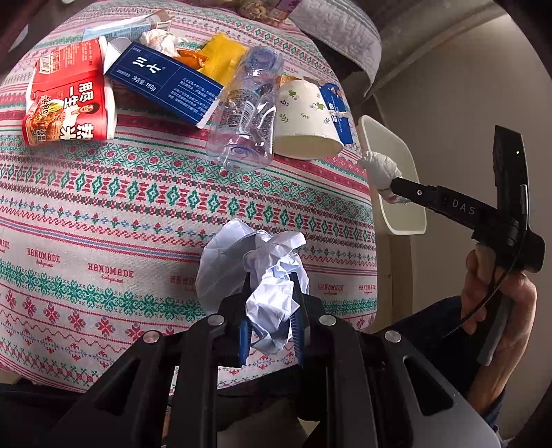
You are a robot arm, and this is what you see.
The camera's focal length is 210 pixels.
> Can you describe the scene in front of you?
You are looking down at a table with a patterned cloth, where bits of packaging, a bottle and a cup are gathered at the far side. Your gripper holds something white and crumpled. On the right, a person's hand works a black grabber that has a white crumpled piece near a white bin.
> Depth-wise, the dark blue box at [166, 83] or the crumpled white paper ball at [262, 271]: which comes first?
crumpled white paper ball
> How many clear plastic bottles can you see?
One bottle
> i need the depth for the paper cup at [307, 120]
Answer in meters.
0.184
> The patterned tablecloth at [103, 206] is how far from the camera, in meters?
0.132
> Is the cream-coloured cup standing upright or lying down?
The cream-coloured cup is lying on its side.
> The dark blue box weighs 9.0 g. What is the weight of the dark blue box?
9.0 g
